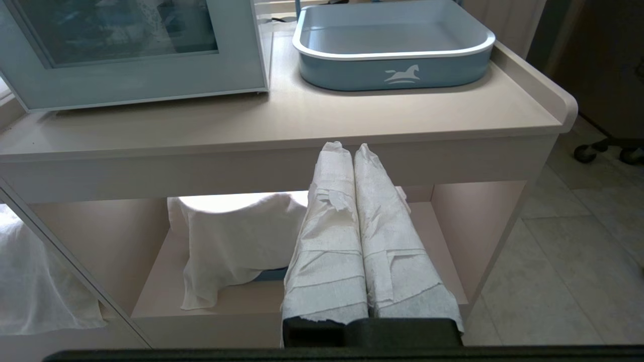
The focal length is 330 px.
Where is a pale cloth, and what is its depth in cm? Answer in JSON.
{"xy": [48, 303], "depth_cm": 77.0}
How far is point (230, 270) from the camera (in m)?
0.785
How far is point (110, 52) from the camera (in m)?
0.466
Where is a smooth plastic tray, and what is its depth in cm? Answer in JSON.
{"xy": [403, 44], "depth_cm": 68.4}
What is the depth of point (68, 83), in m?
0.486
